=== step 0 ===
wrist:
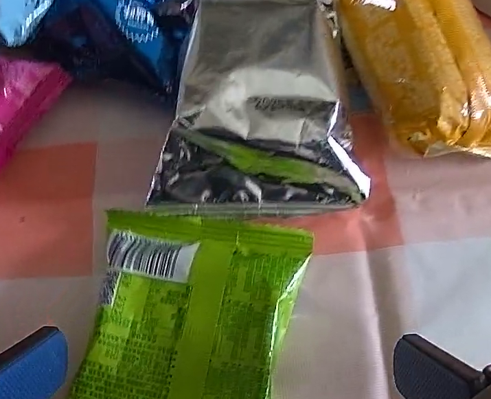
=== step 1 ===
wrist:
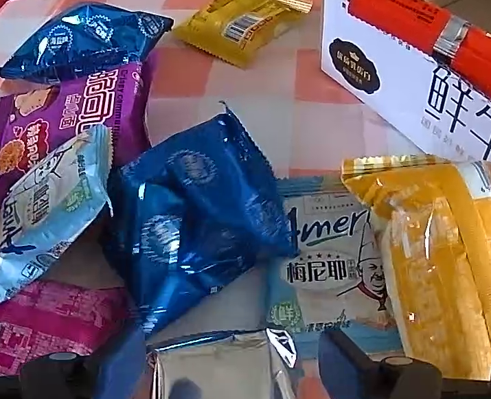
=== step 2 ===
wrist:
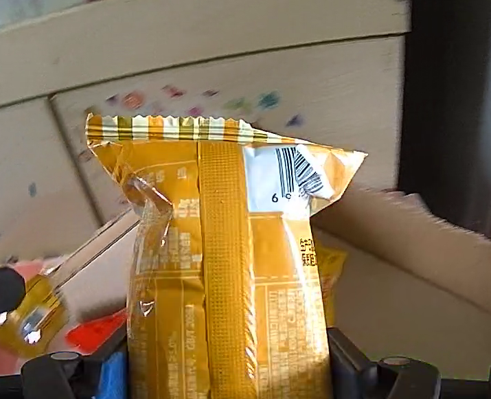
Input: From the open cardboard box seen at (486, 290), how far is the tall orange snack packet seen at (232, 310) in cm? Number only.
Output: 25.8
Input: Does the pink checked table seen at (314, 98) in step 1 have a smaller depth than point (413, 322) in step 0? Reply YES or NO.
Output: NO
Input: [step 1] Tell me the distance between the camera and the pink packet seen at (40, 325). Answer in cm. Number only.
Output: 20.5
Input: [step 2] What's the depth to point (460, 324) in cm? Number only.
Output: 31.3
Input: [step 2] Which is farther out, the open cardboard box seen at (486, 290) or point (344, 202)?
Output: point (344, 202)
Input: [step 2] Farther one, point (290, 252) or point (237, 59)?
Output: point (237, 59)
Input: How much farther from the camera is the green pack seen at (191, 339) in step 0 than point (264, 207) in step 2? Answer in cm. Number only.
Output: 3.3
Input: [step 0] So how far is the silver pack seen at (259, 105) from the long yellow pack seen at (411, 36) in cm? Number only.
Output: 5.9
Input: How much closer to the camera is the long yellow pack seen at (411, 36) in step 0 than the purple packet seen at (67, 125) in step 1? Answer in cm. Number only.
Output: 8.9
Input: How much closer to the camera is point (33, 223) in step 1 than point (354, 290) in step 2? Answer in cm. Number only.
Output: 14.8
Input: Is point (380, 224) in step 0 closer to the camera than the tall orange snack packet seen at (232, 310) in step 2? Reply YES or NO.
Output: NO
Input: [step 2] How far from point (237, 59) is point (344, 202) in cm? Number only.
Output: 12.7
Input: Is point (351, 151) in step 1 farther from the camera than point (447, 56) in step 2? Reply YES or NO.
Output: NO
